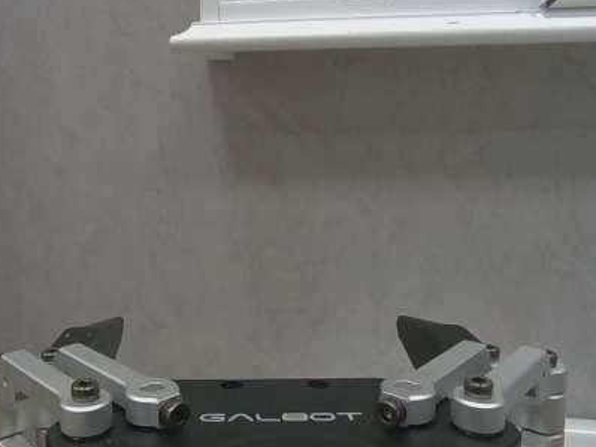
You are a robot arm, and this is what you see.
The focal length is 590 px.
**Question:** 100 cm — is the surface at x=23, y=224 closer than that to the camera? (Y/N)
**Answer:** Y

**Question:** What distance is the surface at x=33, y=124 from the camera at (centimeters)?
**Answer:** about 61.0 cm

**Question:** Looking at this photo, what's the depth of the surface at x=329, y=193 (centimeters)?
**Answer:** about 59.9 cm

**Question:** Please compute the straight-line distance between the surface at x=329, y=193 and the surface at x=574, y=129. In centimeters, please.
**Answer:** about 23.3 cm

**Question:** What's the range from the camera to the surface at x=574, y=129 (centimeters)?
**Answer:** about 56.6 cm

